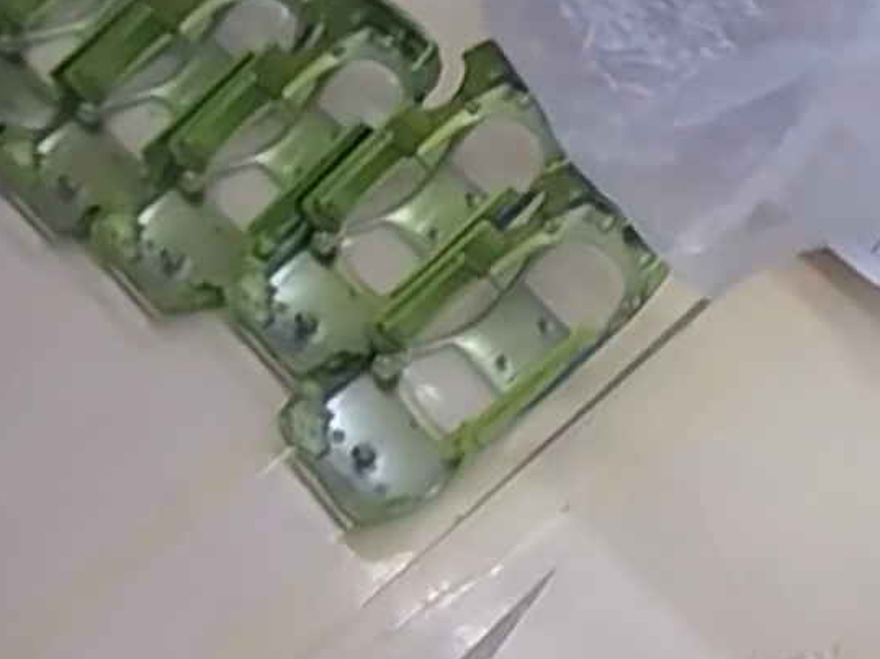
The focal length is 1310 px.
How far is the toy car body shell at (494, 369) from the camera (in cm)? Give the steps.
Opposite edges: (313, 493), (623, 221)
Actual size ~ 13.5 cm
Size in the image = sqrt((623 - 313)**2 + (493 - 221)**2) = 412 px
Distance = focal length * actual size / size in the image = 1310 * 13.5 / 412 = 42.9 cm
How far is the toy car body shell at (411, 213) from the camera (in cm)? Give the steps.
Opposite edges: (255, 352), (522, 85)
Actual size ~ 13.2 cm
Size in the image = sqrt((522 - 255)**2 + (352 - 85)**2) = 378 px
Distance = focal length * actual size / size in the image = 1310 * 13.2 / 378 = 45.7 cm
